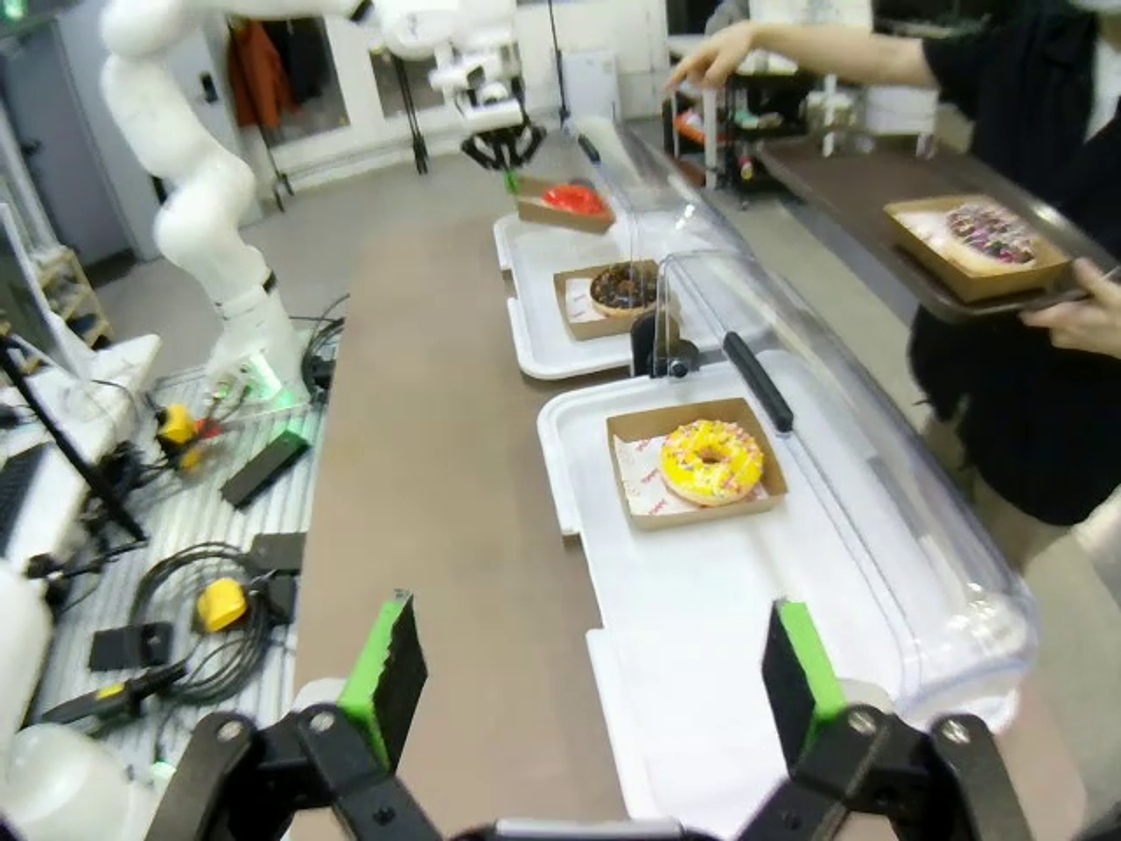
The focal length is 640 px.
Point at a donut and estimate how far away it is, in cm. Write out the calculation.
Location: (710, 465)
Opposite edges: (661, 463), (762, 463)
Apparent span = 762 − 661 = 101 px
Real span ≈ 9.2 cm
Distance from the camera = focal length × real span ÷ apparent span = 640 × 9.2 ÷ 101 = 58.3 cm
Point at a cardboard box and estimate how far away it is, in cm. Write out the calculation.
Location: (659, 421)
Opposite edges: (615, 475), (772, 450)
Apparent span = √((772 − 615)² + (475 − 450)²) = 159 px
Real span ≈ 14.9 cm
Distance from the camera = focal length × real span ÷ apparent span = 640 × 14.9 ÷ 159 = 60.0 cm
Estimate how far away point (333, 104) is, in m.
3.676
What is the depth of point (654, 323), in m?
0.660
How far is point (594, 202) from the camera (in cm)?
87.0
